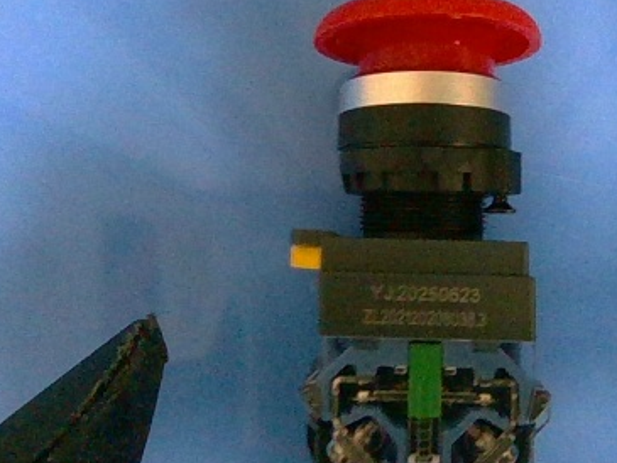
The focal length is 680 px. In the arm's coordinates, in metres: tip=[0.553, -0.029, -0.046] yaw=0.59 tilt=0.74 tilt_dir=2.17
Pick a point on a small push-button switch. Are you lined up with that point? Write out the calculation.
Small push-button switch: at (426, 193)
Going straight down, the gripper lands at: (425, 326)
Gap right in the picture ≈ 0.000 m
Gap up in the picture ≈ 0.019 m
Picture right, in the arm's axes = (cos(yaw), sin(yaw)) = (cos(0.59), sin(0.59)) = (0.831, 0.556)
Picture up, in the arm's axes = (-sin(yaw), cos(yaw)) = (-0.556, 0.831)
Move = gap right × picture right + gap up × picture up = 0.000 × (0.831, 0.556) + 0.019 × (-0.556, 0.831) = (-0.011, 0.016) m
New position = tip + move = (0.553, -0.029) + (-0.011, 0.016) = (0.542, -0.013) m
Distance to move = √((-0.011)² + 0.016²) = 0.019 m
Lined up (within 0.02 m)? 0.019 < 0.02, so yes
